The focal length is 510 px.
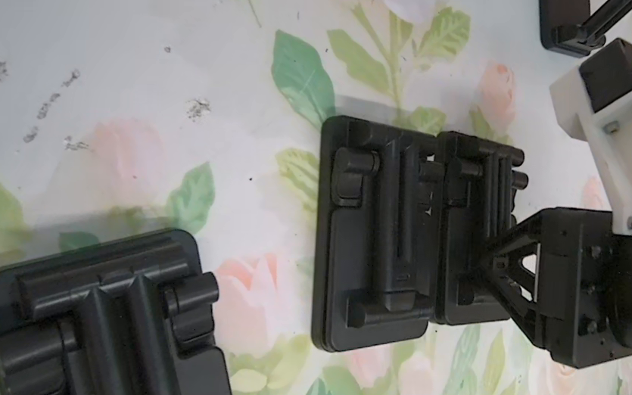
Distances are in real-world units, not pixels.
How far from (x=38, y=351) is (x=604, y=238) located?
0.744ft

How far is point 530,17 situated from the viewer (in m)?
0.38

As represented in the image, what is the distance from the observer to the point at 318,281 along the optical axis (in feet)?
0.87

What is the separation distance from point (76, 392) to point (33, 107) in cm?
9.5

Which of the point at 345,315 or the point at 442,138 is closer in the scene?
the point at 345,315

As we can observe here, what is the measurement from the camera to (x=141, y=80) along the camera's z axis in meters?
0.23

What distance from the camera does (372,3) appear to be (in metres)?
0.29

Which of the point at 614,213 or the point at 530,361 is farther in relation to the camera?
the point at 530,361

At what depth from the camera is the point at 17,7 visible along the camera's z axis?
20.7 cm

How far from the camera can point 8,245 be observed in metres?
0.21

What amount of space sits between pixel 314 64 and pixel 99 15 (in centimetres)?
9.5

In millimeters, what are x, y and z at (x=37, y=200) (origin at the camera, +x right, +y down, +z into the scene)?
(-95, 1, 210)

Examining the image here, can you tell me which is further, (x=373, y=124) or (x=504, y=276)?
(x=504, y=276)

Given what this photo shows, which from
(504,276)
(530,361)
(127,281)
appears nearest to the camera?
(127,281)

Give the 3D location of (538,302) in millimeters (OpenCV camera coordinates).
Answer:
(109, 49, 234)

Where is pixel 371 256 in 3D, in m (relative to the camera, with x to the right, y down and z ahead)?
(0.031, 0.029, 0.271)

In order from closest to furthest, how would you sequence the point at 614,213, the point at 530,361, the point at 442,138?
the point at 614,213, the point at 442,138, the point at 530,361

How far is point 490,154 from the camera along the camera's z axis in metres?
0.31

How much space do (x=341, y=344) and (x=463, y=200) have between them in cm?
11.5

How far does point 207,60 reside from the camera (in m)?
0.24

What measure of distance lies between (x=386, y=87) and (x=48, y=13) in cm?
16.0

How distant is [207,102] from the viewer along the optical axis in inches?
9.50
